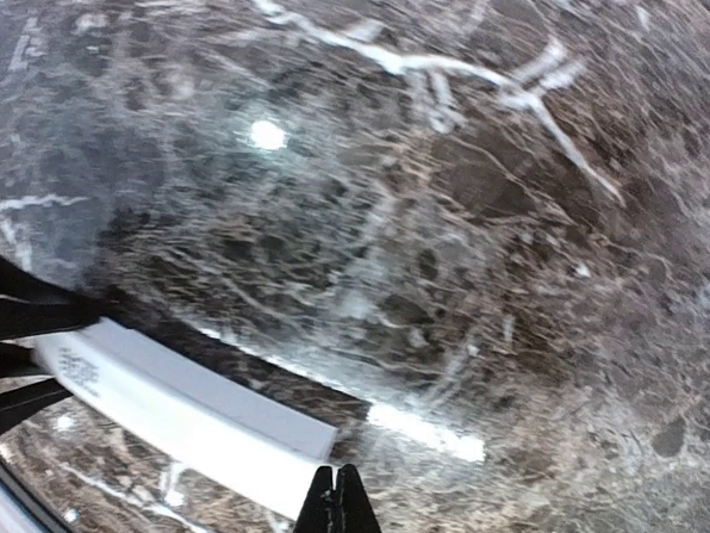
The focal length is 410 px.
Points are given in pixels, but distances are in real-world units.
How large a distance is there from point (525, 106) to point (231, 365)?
0.467ft

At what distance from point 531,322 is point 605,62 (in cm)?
9.2

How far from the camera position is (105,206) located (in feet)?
0.530

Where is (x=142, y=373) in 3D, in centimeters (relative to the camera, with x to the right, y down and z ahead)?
(-7.9, 4.0, 13.4)

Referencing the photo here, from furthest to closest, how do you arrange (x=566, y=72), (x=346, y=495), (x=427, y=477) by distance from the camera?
(x=427, y=477), (x=566, y=72), (x=346, y=495)

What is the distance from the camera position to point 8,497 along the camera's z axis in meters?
0.234

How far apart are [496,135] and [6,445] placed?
383 millimetres

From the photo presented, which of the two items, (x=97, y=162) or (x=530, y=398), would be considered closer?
(x=530, y=398)

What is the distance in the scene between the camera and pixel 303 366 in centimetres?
14.5

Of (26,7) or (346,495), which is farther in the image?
(26,7)

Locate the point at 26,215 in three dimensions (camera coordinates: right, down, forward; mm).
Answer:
(-186, -30, 178)

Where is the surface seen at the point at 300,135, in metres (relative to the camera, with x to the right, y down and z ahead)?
(-0.019, -0.046, 0.136)

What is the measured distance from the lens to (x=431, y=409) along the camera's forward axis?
0.444 ft

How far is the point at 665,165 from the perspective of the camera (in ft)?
0.353

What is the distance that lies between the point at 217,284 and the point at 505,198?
108 millimetres

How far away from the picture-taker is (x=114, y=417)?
13.7 centimetres

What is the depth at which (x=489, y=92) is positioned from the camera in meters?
0.120

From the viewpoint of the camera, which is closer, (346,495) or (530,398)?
(346,495)

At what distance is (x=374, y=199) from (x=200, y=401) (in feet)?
0.303

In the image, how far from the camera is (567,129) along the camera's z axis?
0.115 meters

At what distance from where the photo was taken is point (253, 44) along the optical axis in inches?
5.38

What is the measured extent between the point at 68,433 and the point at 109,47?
0.715ft

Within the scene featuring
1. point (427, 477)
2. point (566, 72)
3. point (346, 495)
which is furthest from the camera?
point (427, 477)
